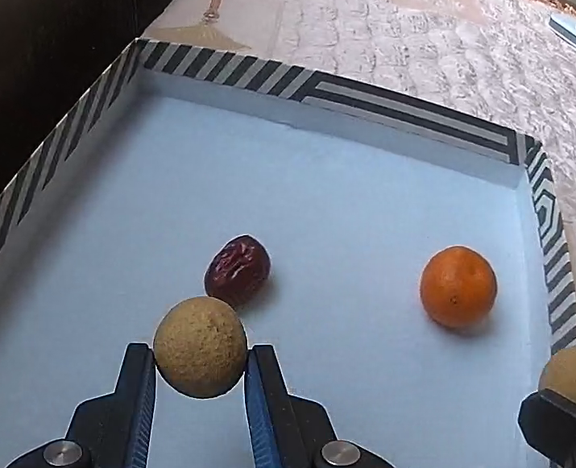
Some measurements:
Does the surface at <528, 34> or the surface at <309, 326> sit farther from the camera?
surface at <528, 34>
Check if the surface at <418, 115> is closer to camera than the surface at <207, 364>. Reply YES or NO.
NO.
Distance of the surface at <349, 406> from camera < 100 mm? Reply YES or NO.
NO.
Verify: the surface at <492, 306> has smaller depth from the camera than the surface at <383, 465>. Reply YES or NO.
NO.
